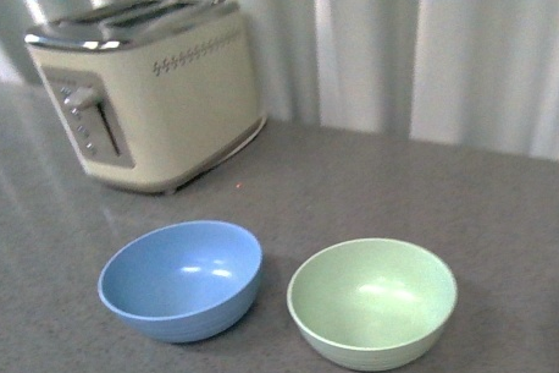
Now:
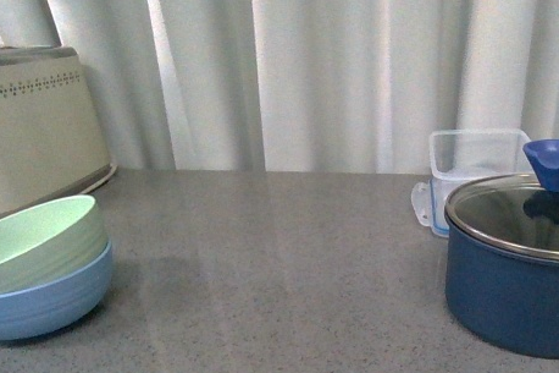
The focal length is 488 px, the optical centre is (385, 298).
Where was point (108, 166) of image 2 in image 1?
[258, 121]
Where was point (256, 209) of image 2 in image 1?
[397, 196]
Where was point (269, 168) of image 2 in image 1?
[414, 134]
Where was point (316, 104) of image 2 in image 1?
[476, 73]
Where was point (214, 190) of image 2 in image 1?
[356, 161]
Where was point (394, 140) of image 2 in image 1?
[557, 123]
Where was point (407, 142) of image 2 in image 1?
out of view
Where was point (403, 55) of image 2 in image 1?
out of view
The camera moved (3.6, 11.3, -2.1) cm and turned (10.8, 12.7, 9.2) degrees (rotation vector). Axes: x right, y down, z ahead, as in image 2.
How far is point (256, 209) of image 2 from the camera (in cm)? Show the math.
Match in image 1: (397, 196)
Lens distortion: small
Without the rotation = (397, 196) rotated by (-10.8, -12.7, -9.2) degrees = (279, 296)
Parallax in y = 296 - 209 = 87 px
Pixels from centre = 296 - 298 = -2 px
Depth = (focal length * move down - pixels from centre * move ahead) / parallax = (488 * 11.3 - (-2) * (-2.1)) / 87 = (5514.4 - 4.2) / 87 = 5510.2 / 87 = 63.3 cm
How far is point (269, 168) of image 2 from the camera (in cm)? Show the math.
Match in image 1: (414, 134)
Lens distortion: small
Without the rotation = (414, 134) rotated by (-10.8, -12.7, -9.2) degrees = (288, 236)
Parallax in y = 236 - 168 = 68 px
Pixels from centre = 236 - 298 = -62 px
Depth = (focal length * move down - pixels from centre * move ahead) / parallax = (488 * 11.3 - (-62) * (-2.1)) / 68 = (5514.4 - 130.2) / 68 = 5384.2 / 68 = 79.2 cm
